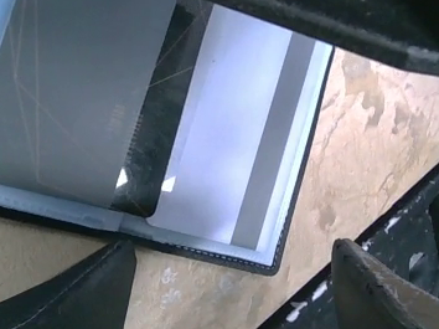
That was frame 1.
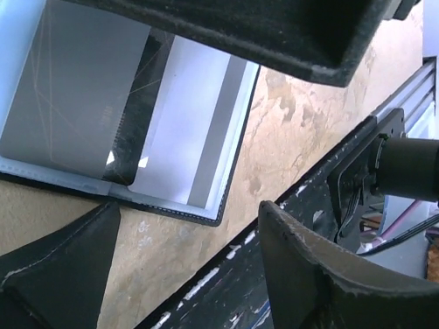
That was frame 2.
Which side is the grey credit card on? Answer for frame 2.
Left.
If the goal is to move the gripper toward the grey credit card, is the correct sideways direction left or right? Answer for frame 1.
Left.
